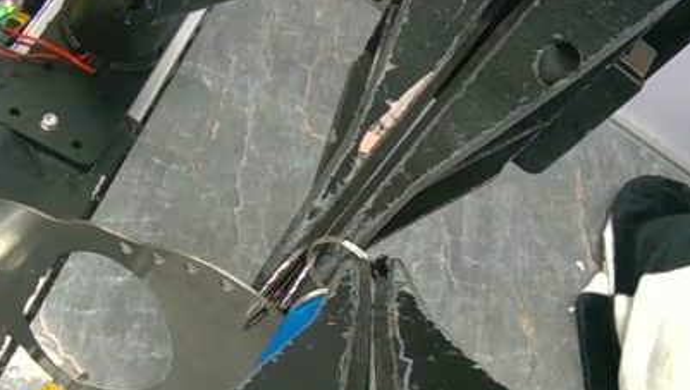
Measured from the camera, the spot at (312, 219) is 157 mm away.
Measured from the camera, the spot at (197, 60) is 543 mm away.
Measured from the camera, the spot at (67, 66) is 481 mm away.
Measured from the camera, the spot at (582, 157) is 714 mm away.
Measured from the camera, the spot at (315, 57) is 599 mm away.
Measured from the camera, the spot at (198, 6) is 426 mm away.
